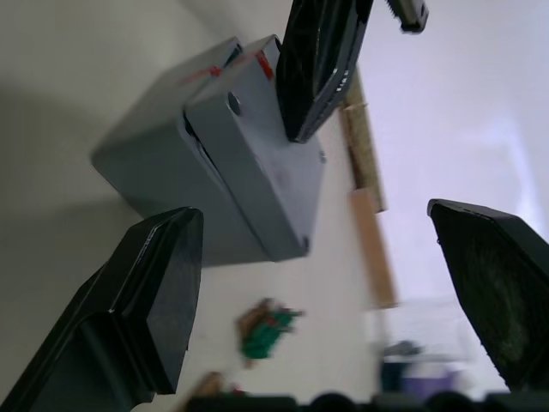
From the lens, the surface at (364,137) is about 23.8 inches away.
In this image, the depth of the surface at (245,333) is roughly 7.0 inches.
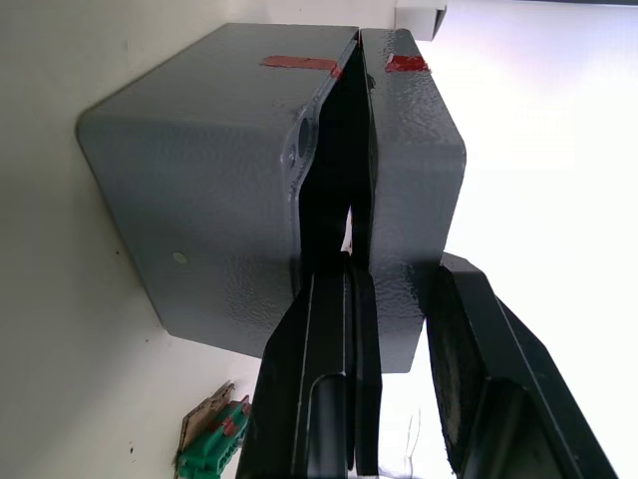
From the lens, the surface at (395,325) is about 3.7 inches away.
In this image, the depth of the surface at (206,385) is roughly 6.0 inches.
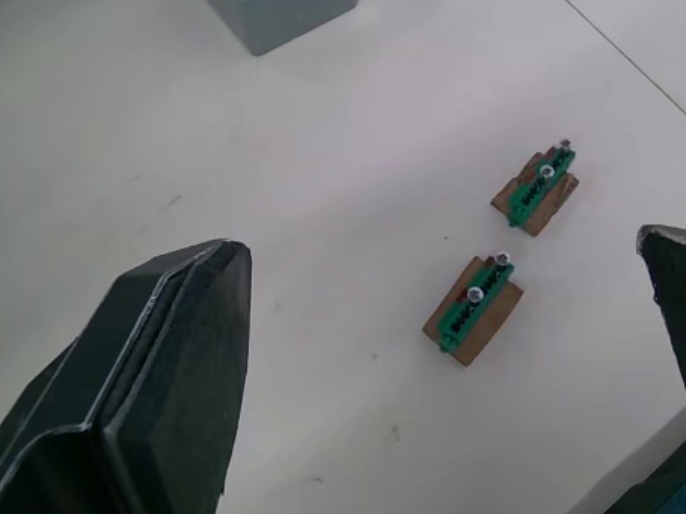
From the lens, the surface at (270,56) is about 13.1 inches away.
In this image, the depth of the surface at (238,122) is roughly 12.4 inches.
